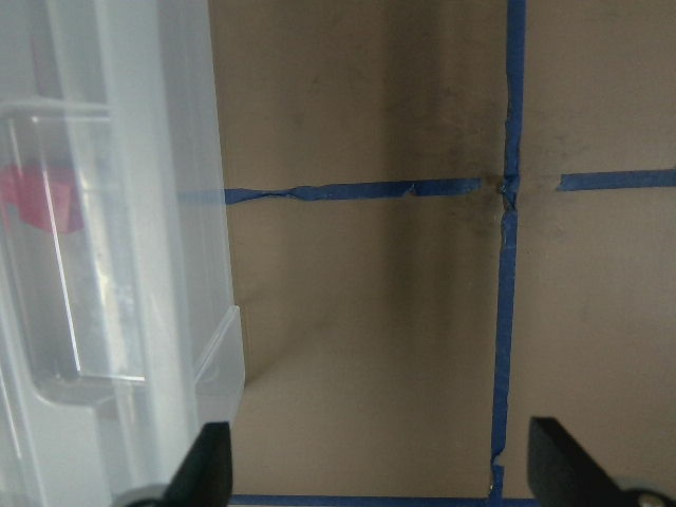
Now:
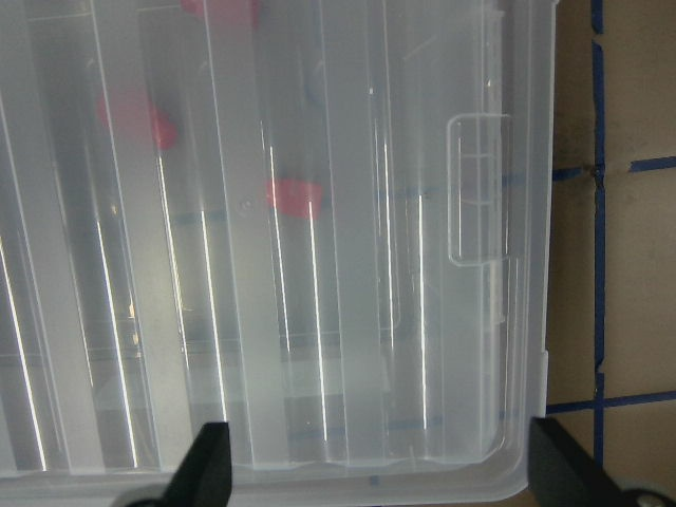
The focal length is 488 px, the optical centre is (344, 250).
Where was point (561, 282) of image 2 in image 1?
[446, 340]
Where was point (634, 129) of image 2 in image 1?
[569, 124]
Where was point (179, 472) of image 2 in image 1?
on the gripper
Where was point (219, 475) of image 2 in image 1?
on the gripper
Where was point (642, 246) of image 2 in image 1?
[571, 301]
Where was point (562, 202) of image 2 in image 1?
[451, 227]
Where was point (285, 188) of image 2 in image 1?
out of view
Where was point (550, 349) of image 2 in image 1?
[429, 427]
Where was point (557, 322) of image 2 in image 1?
[439, 394]
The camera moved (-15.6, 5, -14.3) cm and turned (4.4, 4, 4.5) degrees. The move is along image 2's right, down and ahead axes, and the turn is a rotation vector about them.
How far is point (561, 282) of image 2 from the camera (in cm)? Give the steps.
In image 1: (446, 340)
Lens distortion: small
With the camera's turn undone = (446, 340) rotated by (-4.4, -4, -4.5) degrees = (421, 371)
Parallax in x = 421 - 561 = -140 px
Pixels from centre = 421 - 344 = 77 px
Depth = (focal length * move right - pixels from centre * move ahead) / parallax = (488 * (-15.6) - 77 * (-14.3)) / (-140) = (-7612.8 - (-1101.1)) / (-140) = -6511.7 / (-140) = 46.5 cm
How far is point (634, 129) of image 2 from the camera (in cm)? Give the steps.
In image 1: (569, 124)
Lens distortion: small
With the camera's turn undone = (569, 124) rotated by (-4.4, -4, -4.5) degrees = (517, 151)
Parallax in x = 517 - 634 = -117 px
Pixels from centre = 517 - 344 = 173 px
Depth = (focal length * move right - pixels from centre * move ahead) / parallax = (488 * (-15.6) - 173 * (-14.3)) / (-117) = (-7612.8 - (-2473.9)) / (-117) = -5138.9 / (-117) = 43.9 cm
